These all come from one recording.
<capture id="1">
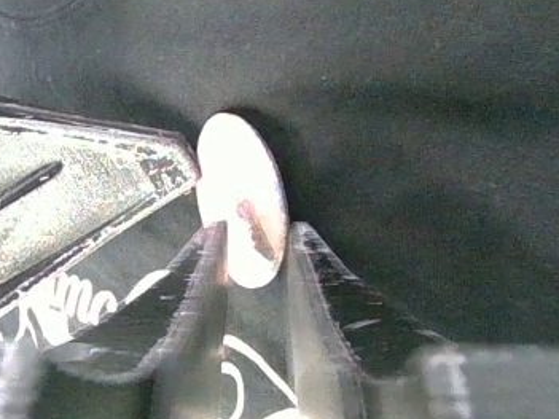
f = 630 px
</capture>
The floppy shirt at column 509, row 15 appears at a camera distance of 3.6 inches.
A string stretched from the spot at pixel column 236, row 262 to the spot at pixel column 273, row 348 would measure 0.9 inches.
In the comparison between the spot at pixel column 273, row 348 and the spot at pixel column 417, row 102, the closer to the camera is the spot at pixel column 417, row 102.
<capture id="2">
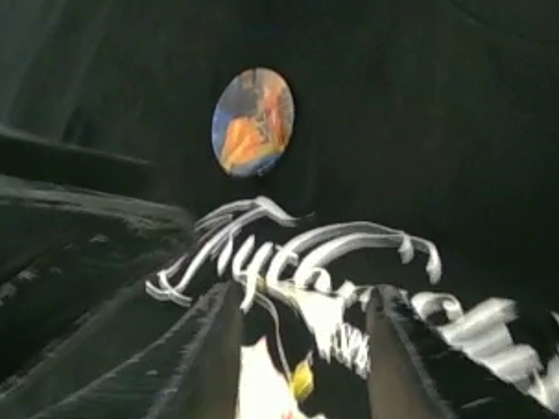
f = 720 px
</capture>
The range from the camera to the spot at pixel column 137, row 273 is 8.3 inches.
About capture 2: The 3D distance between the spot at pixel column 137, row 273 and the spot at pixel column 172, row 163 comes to 4.8 inches.
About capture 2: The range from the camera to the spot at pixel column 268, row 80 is 11.4 inches.
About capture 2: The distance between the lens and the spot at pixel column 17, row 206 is 7.3 inches.
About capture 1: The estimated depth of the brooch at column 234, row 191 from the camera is 5.9 inches.
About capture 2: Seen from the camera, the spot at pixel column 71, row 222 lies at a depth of 7.7 inches.
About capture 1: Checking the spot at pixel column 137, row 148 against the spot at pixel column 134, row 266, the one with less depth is the spot at pixel column 137, row 148.
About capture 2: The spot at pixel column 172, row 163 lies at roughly 12.9 inches from the camera.
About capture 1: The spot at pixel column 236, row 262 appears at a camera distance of 6.2 inches.
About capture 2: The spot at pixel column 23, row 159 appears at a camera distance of 8.8 inches.
